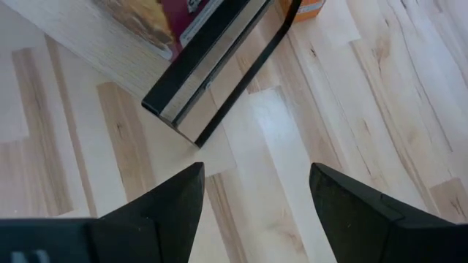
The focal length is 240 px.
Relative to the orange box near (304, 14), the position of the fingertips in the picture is lower.
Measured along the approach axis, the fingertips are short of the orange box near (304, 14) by 10 in.
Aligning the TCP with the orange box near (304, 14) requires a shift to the right.
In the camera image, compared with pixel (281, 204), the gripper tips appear higher.
